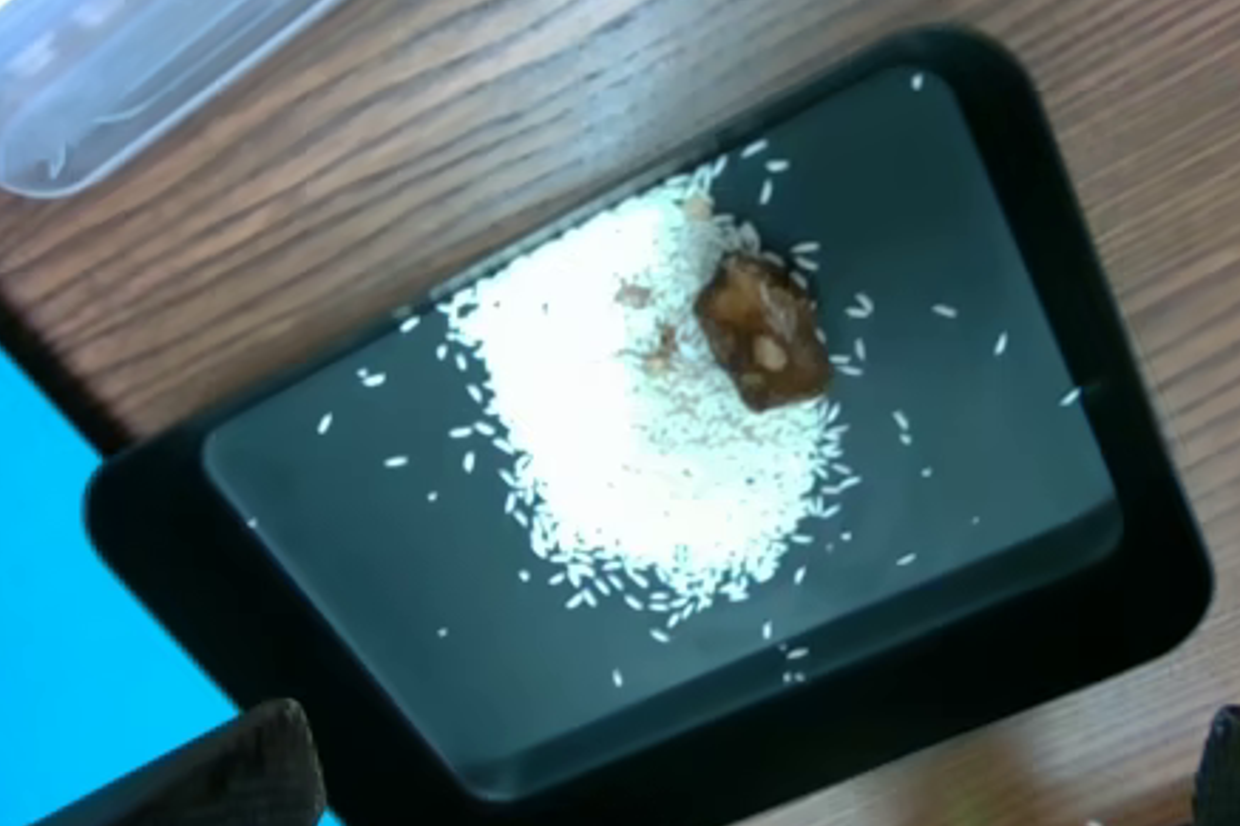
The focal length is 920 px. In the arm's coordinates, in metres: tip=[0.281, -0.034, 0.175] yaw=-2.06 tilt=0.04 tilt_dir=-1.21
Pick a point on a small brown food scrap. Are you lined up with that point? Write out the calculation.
Small brown food scrap: pixel (756, 310)
Where the gripper would land: (741, 312)
Gap right in the image ≈ 0.004 m
Gap up in the image ≈ 0.001 m
Image right, in the arm's axes = (cos(yaw), sin(yaw)) = (cos(-2.06), sin(-2.06)) = (-0.470, -0.883)
Image up, in the arm's axes = (-sin(yaw), cos(yaw)) = (0.883, -0.470)
Move = gap right * image right + gap up * image up = 0.004 * (-0.470, -0.883) + 0.001 * (0.883, -0.470) = (-0.001, -0.004) m
New position = tip + move = (0.281, -0.034) + (-0.001, -0.004) = (0.280, -0.038) m
Distance to move = sqrt((-0.001)^2 + (-0.004)^2) = 0.004 m
Lined up (within 0.02 m)? 0.004 < 0.02, so yes
